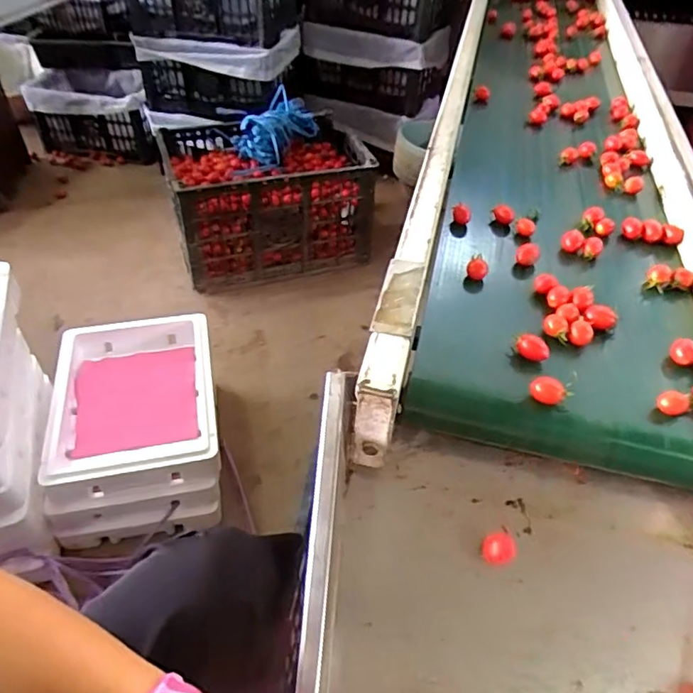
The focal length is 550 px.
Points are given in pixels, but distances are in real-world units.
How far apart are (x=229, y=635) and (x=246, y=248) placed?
3.450ft

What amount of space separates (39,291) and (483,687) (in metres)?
1.265

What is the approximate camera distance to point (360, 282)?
4.503 ft

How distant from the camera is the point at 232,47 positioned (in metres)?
1.431

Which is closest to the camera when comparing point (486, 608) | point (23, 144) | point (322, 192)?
point (486, 608)

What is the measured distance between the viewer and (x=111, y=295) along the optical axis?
134.3 cm

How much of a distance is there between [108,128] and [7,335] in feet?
3.673

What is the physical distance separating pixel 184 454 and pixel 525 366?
21.53 inches

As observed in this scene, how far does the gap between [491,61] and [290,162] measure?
0.516 m

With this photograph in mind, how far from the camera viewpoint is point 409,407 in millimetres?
518

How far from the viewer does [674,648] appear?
0.468m

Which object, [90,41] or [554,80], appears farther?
[90,41]

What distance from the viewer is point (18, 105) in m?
1.640

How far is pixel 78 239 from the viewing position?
1505 millimetres

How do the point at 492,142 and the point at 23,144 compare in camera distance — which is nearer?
the point at 492,142

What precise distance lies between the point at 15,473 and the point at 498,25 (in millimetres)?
1356

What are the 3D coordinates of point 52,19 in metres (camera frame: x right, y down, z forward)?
(-0.957, -1.063, 1.791)

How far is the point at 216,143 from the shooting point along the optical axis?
1.469m

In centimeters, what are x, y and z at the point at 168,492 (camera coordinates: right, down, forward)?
(-28.8, 23.6, 89.2)

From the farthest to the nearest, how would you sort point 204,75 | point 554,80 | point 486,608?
point 204,75, point 554,80, point 486,608

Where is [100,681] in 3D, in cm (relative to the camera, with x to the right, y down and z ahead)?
(-15.3, 20.8, 34.2)

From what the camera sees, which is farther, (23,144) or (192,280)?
(23,144)

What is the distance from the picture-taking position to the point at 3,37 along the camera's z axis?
186.9 cm
